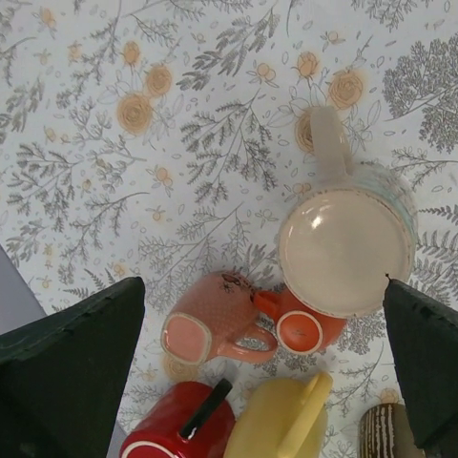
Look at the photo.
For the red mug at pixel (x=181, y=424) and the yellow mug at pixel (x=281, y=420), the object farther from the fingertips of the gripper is the red mug.
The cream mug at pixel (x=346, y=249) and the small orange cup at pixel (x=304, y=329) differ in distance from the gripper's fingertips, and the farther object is the small orange cup.
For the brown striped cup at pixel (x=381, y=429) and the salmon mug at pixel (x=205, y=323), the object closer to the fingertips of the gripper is the salmon mug.
